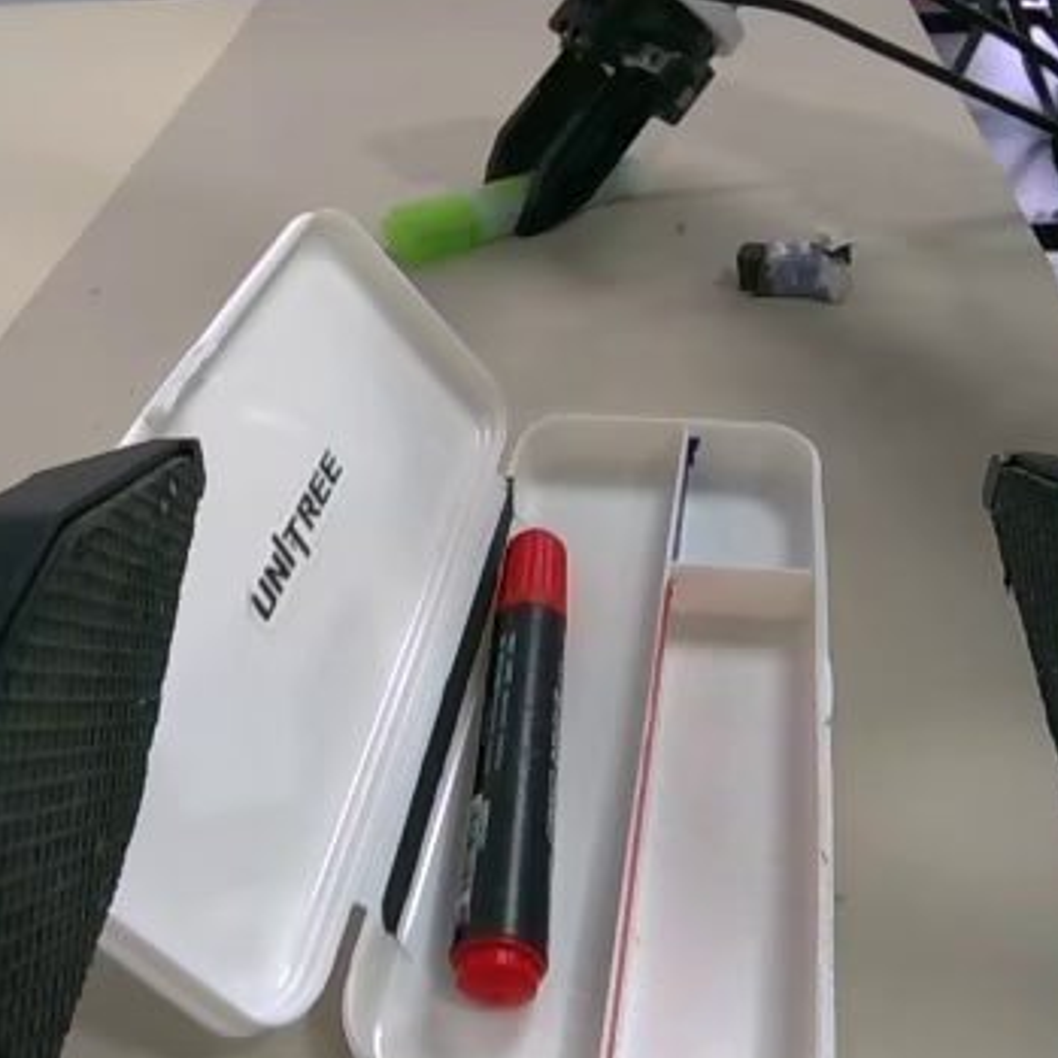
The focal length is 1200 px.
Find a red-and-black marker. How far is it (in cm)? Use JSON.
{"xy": [501, 938], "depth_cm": 22.0}
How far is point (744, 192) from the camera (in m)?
0.485
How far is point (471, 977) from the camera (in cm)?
22.2
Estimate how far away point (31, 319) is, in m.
0.461
